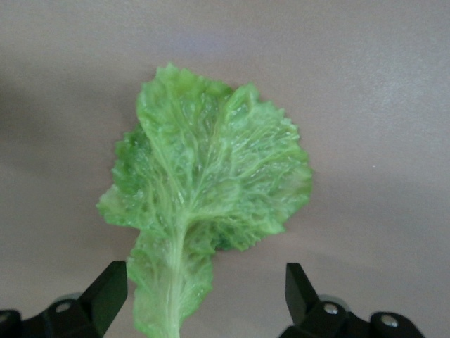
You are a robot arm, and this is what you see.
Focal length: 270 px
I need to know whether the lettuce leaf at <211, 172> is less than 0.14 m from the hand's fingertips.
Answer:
Yes.
